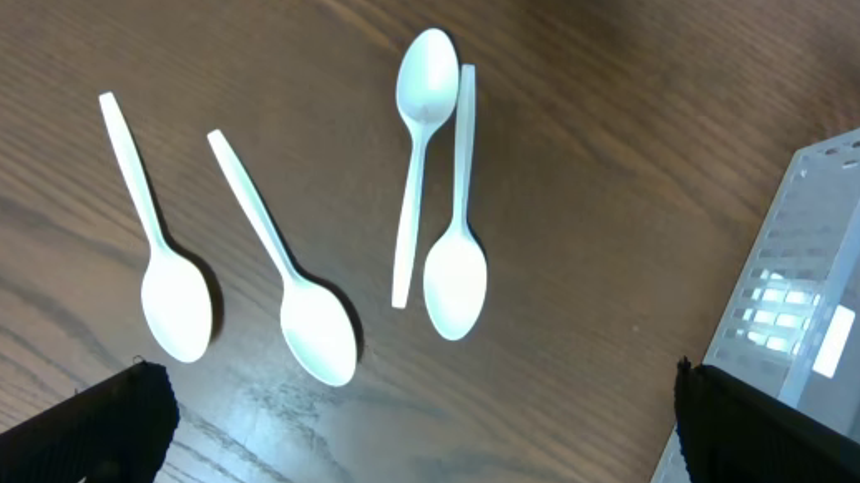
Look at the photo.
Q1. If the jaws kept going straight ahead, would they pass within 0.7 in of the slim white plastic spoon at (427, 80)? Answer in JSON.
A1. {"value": true}

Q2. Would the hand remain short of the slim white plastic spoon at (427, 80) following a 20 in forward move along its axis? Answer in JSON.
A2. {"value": false}

